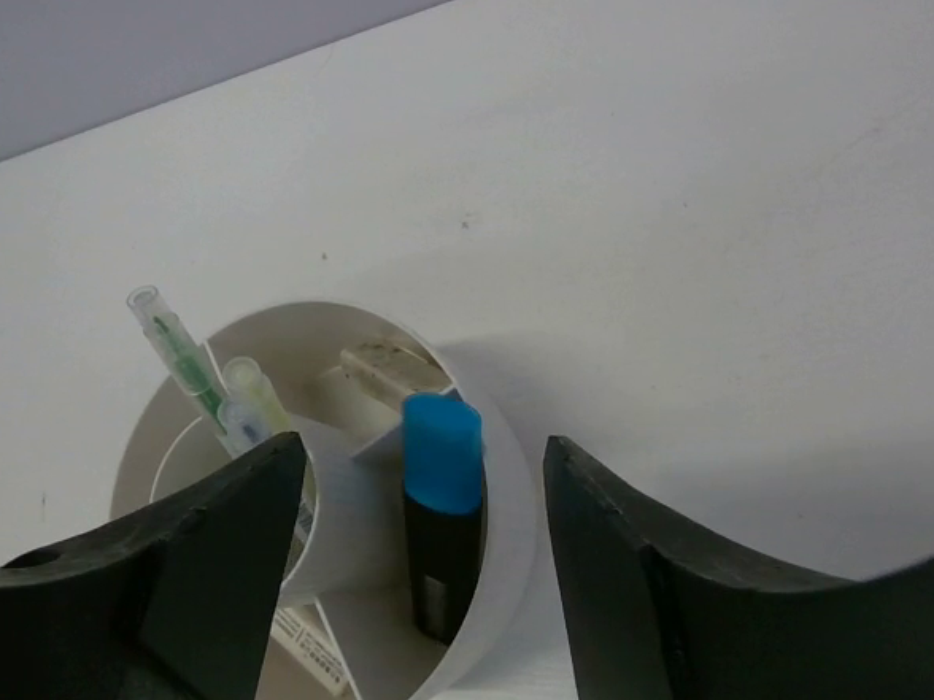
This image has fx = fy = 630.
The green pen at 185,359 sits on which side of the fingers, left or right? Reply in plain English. From the hand's current position, the green pen at 185,359 is to the left.
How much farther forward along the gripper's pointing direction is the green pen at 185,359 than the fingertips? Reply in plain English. The forward distance from the fingertips along the gripper's pointing direction to the green pen at 185,359 is 0.029 m.
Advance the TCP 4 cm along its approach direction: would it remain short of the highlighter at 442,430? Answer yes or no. no
